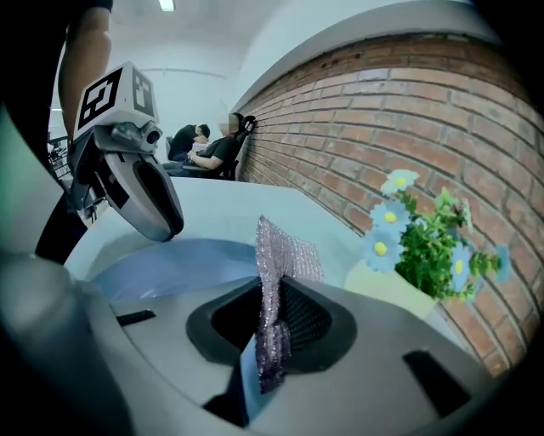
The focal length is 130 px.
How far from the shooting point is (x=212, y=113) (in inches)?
74.59

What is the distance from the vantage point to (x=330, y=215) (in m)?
0.399

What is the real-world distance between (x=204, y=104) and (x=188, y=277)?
9.656 feet

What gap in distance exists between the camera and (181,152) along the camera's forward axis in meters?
1.674

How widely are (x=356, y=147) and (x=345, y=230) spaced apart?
0.255 m

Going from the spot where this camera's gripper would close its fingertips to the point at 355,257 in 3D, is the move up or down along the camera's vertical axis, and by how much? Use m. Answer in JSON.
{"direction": "down", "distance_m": 0.033}

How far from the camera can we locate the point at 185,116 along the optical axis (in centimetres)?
173.0

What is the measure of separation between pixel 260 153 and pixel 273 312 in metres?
1.044

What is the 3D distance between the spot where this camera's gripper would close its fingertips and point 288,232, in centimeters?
15.5

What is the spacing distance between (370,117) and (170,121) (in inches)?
116.49

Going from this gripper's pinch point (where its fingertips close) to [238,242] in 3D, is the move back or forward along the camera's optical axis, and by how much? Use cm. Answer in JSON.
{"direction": "forward", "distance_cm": 8.8}

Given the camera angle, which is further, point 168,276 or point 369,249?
point 168,276

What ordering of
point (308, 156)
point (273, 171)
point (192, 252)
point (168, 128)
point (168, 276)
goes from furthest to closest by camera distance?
point (168, 128) → point (273, 171) → point (308, 156) → point (192, 252) → point (168, 276)

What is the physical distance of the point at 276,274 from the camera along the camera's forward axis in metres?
0.099

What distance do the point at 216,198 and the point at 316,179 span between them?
14.54 inches

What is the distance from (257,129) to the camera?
3.380 feet

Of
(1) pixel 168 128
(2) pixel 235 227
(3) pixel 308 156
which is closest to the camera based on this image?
(2) pixel 235 227

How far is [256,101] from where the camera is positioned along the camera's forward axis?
1109 millimetres

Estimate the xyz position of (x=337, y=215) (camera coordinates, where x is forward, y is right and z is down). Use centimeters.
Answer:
(39.8, 21.1, 0.0)

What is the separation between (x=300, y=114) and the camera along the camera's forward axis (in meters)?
0.540

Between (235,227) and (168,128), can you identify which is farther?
(168,128)

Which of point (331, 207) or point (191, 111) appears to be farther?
point (191, 111)

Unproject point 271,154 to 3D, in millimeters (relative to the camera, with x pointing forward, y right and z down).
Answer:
(802, -15, -406)

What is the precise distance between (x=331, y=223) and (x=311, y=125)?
43.8 centimetres

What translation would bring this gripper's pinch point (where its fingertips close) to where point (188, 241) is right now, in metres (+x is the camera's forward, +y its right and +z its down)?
(0.060, -0.118, -0.016)

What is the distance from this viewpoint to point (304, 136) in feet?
1.723

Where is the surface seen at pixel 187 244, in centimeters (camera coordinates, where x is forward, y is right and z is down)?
(16.1, -12.3, 4.1)
